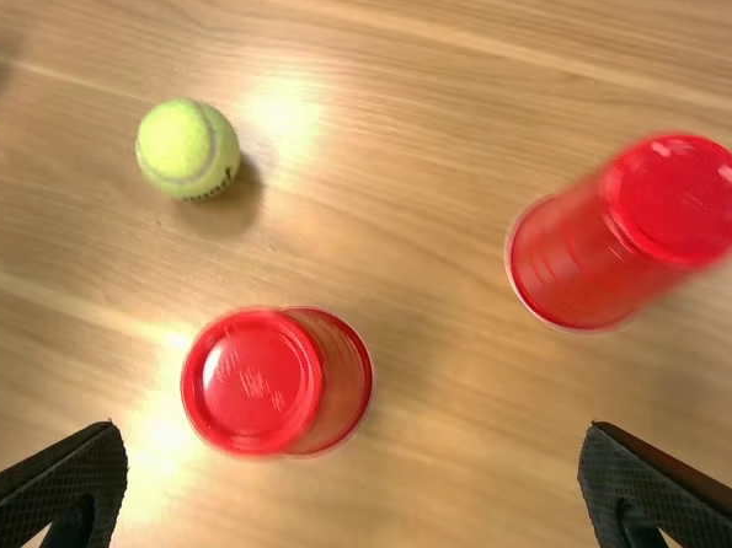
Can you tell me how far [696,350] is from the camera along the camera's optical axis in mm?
304

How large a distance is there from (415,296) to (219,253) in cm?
13.9

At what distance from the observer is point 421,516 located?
0.954ft

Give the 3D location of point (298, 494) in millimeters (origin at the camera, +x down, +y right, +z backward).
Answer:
(139, -42, -296)

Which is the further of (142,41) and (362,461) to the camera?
(142,41)

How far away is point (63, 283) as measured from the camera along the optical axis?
0.332 m

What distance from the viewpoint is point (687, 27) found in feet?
1.150

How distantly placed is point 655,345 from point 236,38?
37.0 cm

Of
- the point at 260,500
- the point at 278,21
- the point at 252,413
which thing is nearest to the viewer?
the point at 252,413

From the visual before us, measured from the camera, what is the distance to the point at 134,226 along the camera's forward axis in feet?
1.110

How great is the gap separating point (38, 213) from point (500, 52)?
0.362 metres

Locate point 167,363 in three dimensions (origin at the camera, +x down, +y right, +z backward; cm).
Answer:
(6.0, -13.4, -31.7)

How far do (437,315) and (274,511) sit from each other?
161 millimetres

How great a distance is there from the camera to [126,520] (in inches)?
11.71

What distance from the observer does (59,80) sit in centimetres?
36.7

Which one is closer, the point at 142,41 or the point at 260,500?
the point at 260,500

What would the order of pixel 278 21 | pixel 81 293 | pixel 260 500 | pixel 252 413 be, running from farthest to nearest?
pixel 278 21 > pixel 81 293 > pixel 260 500 > pixel 252 413

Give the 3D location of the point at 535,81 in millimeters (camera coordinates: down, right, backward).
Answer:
(-139, 122, -347)

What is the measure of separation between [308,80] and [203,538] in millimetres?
323

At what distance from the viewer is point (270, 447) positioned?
7.60 inches

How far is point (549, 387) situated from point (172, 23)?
389 mm

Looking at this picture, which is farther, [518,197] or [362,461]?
[518,197]

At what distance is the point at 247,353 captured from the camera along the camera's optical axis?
0.200 m
